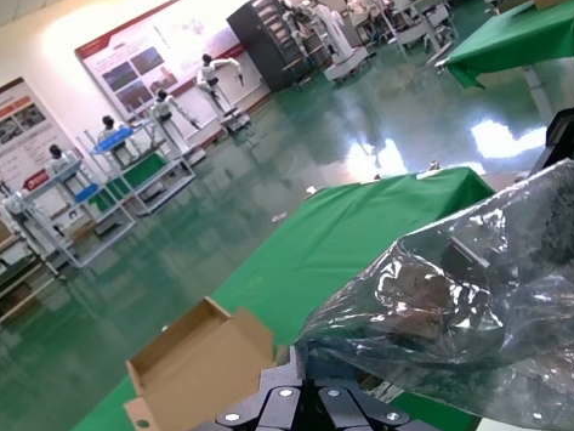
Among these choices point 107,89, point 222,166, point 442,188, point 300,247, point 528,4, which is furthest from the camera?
point 107,89

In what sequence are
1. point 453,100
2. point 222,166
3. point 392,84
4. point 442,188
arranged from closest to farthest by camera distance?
point 442,188, point 453,100, point 392,84, point 222,166

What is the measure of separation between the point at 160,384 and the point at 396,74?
5460 mm

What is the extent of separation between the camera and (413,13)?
5.448 meters

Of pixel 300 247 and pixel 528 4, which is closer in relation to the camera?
pixel 300 247

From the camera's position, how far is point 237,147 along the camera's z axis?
755.8cm

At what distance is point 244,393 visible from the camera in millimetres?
870

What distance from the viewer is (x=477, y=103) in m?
3.679

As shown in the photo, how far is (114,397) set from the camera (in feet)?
3.734

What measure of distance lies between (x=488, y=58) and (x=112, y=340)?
345.7 centimetres

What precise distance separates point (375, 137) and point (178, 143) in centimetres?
431.3

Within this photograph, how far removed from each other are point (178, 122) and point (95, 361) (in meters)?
5.140

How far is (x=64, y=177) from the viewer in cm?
660.6

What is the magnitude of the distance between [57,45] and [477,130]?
22.701ft

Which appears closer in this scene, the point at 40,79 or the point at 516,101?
the point at 516,101

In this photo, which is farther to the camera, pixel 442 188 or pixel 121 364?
pixel 121 364

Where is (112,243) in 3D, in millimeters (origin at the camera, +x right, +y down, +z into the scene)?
(-2475, 391, 6760)

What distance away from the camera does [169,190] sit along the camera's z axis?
23.840 ft

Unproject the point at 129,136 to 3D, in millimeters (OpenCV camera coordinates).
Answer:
(-2308, -1156, 6896)

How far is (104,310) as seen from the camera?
4.618 m

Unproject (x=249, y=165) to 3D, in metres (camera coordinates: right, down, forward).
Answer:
(-0.487, -0.647, 6.150)

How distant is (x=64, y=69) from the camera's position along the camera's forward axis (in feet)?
24.751

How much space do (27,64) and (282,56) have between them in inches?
161.84
